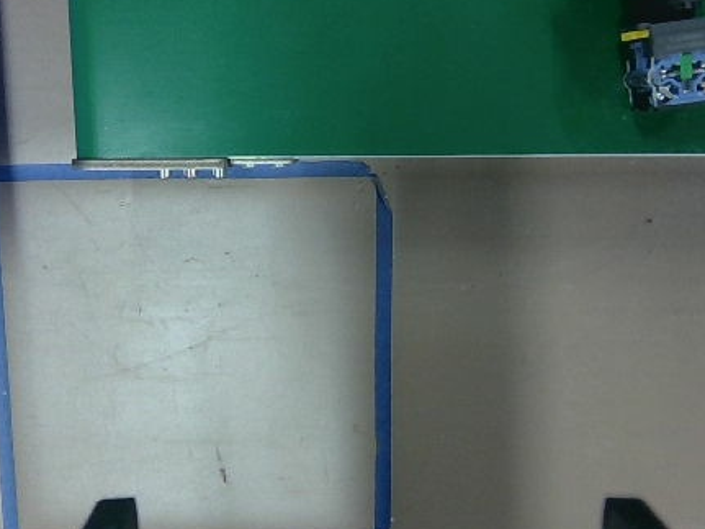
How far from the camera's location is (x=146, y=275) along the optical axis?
0.463m

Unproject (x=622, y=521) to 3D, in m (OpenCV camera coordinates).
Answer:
(0.048, 0.046, 0.140)

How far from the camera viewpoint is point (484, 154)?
15.25 inches

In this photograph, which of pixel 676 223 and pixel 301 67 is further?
pixel 676 223

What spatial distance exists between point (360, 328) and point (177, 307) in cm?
11.5

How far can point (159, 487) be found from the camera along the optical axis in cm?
48.8

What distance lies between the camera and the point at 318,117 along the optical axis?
0.383m

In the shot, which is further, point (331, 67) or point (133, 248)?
point (133, 248)

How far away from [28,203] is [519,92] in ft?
0.962

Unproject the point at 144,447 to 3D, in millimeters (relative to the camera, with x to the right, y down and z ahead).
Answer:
(-133, 117, 483)

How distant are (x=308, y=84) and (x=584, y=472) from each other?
30.4 centimetres

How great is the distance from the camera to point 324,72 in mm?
380

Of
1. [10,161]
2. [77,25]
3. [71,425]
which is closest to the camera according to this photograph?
[77,25]

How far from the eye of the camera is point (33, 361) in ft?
1.541

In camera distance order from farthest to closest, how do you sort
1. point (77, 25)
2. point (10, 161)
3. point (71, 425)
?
1. point (71, 425)
2. point (10, 161)
3. point (77, 25)

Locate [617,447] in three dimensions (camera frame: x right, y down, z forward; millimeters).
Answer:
(168, 116, 495)

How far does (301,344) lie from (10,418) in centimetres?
19.1

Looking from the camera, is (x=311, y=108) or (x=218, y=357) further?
(x=218, y=357)

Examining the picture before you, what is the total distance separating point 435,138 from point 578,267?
0.145 meters

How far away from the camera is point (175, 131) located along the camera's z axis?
38.2cm

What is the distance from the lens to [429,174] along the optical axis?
0.459m

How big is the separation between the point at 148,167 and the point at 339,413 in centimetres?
20.0

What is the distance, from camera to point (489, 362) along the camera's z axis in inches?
18.95
